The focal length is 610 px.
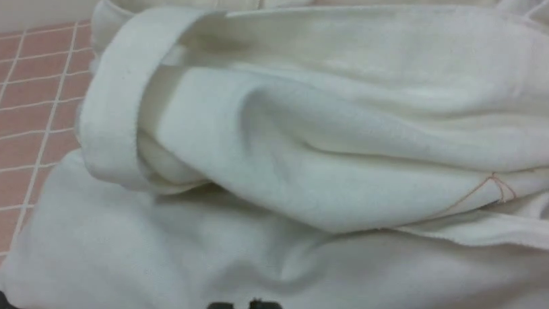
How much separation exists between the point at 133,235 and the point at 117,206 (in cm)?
1.6

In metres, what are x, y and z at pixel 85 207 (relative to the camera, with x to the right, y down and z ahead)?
(-0.081, 0.022, 0.253)

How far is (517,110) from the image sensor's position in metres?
0.21

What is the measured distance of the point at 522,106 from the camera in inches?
8.30

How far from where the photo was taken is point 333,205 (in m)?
0.19

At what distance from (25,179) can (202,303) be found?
0.20 m

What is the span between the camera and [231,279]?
0.22 metres

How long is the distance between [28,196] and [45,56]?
0.18 m

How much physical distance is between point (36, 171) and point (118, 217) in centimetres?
16.5

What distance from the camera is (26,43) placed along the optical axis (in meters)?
0.52

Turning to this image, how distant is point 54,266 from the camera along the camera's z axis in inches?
9.92

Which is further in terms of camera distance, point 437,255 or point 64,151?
point 64,151

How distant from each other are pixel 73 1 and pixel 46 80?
100 mm

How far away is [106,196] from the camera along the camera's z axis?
25.0 centimetres

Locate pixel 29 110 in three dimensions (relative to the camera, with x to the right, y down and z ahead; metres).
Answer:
(-0.179, -0.033, 0.437)

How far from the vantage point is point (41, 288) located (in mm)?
256

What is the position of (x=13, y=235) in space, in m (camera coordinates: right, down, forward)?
(-0.148, 0.046, 0.334)

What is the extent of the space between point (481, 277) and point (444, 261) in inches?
0.53

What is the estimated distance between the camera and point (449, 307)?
21.1 cm

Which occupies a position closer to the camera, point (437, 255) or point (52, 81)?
point (437, 255)
